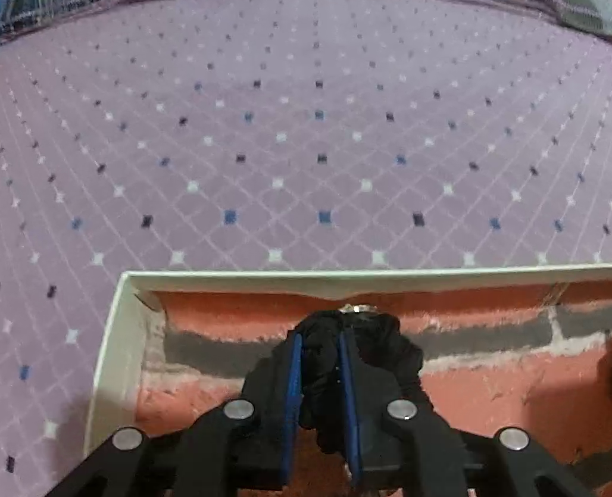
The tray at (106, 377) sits 11.5 cm from the camera.
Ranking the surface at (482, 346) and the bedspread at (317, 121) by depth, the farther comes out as the bedspread at (317, 121).
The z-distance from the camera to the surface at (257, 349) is 15.4 cm.
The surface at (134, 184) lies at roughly 22.0 cm from the camera.
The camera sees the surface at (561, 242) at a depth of 19.5 cm.
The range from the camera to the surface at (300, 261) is 18.4 cm.
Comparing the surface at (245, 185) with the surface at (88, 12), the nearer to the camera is the surface at (245, 185).
